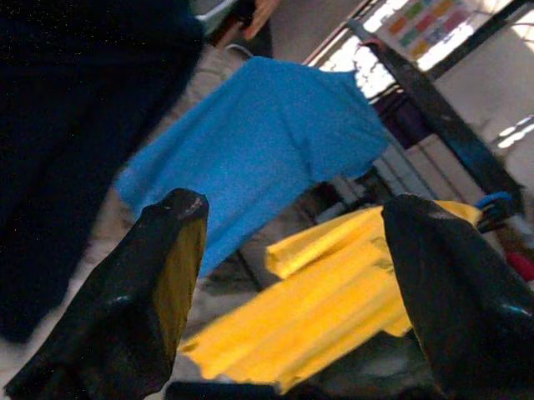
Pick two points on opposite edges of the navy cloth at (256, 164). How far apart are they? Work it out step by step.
True span ≈ 33.8 cm
Edges: (211, 94), (283, 207)
Apparent span = √((283 - 211)² + (207 - 94)²) = 134 px
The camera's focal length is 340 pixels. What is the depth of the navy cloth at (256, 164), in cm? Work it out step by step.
Distance from the camera = focal length · true span / apparent span = 340 · 33.8 / 134 = 85.8 cm
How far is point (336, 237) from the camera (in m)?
0.586
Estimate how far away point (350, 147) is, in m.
0.830
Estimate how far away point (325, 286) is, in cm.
67.2
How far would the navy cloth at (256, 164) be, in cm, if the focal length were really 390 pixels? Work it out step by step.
Distance from the camera = focal length · true span / apparent span = 390 · 33.8 / 134 = 98.4 cm
